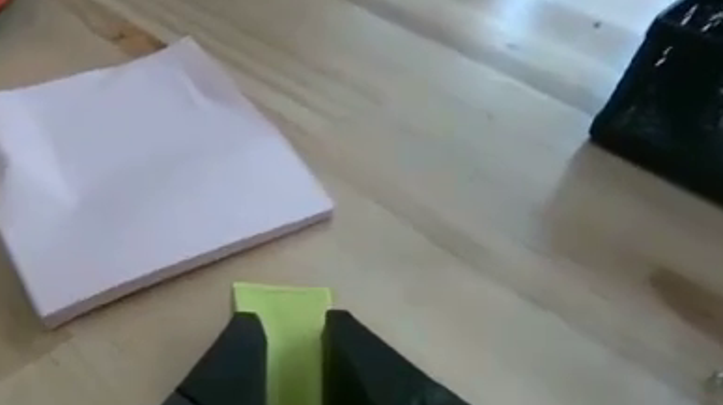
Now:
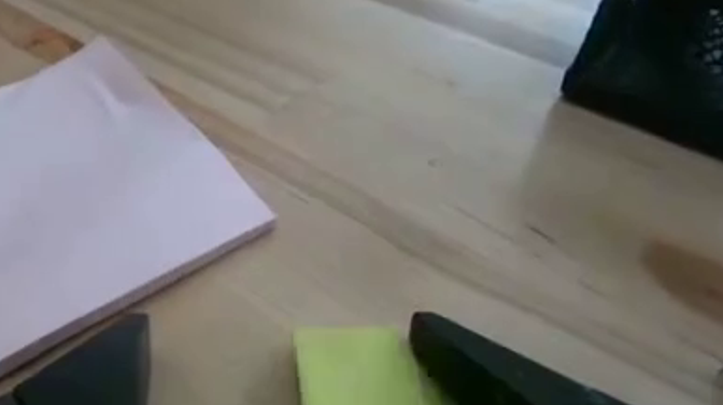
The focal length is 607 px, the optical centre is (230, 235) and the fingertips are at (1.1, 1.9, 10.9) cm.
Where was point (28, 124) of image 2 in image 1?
[122, 104]
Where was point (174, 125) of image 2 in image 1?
[252, 122]
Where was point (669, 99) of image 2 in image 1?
[686, 153]
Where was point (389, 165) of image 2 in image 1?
[433, 178]
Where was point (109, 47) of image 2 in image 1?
[195, 47]
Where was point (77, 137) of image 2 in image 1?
[165, 120]
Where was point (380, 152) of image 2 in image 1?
[425, 166]
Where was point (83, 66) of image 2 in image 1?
[170, 61]
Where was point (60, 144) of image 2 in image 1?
[150, 125]
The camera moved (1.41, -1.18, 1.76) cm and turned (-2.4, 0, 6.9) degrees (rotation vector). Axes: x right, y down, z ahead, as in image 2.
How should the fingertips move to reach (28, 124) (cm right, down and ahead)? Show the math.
In image 1: (122, 104)
Lens distortion: small
Corrected for the turn = (122, 104) rotated by (2.4, 0, -6.9) degrees = (104, 91)
Parallax in x = 104 − 28 = 76 px
Pixels from centre = 104 − 230 = -126 px
Depth = (focal length × move right − pixels from centre × move ahead) ÷ parallax = (607 × 1.41 − (-126) × 1.76) ÷ 76 = (855.87 − (-221.76)) ÷ 76 = 1077.63 ÷ 76 = 14.2 cm
Right of the camera = (x − centre x) × depth ÷ focal length = (28 − 230) × 14.2 ÷ 607 = -4.7 cm
Down from the camera = (y − centre y) × depth ÷ focal length = (124 − 235) × 14.2 ÷ 607 = -2.6 cm
From the fingertips = (right, down, depth) − fingertips = (-4.7, -2.6, 14.2) − (1.1, 1.9, 10.9) = (-5.8, -4.5, 3.3) cm
Would the fingertips close on that exact spot? no
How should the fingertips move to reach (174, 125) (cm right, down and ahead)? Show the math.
In image 1: (252, 122)
Lens distortion: small
Corrected for the turn = (252, 122) rotated by (2.4, 0, -6.9) degrees = (237, 94)
Parallax in x = 237 − 174 = 63 px
Pixels from centre = 237 − 230 = 7 px
Depth = (focal length × move right − pixels from centre × move ahead) ÷ parallax = (607 × 1.41 − 7 × 1.76) ÷ 63 = (855.87 − 12.32) ÷ 63 = 843.55 ÷ 63 = 13.4 cm
Right of the camera = (x − centre x) × depth ÷ focal length = (174 − 230) × 13.4 ÷ 607 = -1.2 cm
Down from the camera = (y − centre y) × depth ÷ focal length = (125 − 235) × 13.4 ÷ 607 = -2.4 cm
From the fingertips = (right, down, depth) − fingertips = (-1.2, -2.4, 13.4) − (1.1, 1.9, 10.9) = (-2.3, -4.3, 2.5) cm
Would the fingertips close on that exact spot? no
